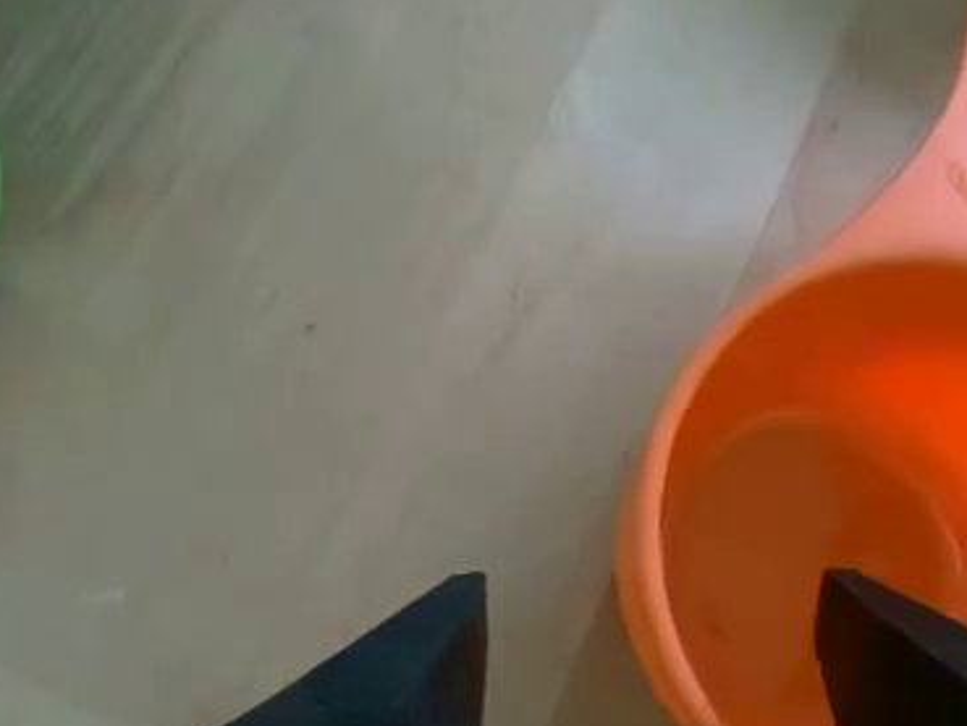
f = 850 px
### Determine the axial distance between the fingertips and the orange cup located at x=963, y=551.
About 1.4 inches.

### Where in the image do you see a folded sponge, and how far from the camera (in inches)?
No folded sponge in this image.

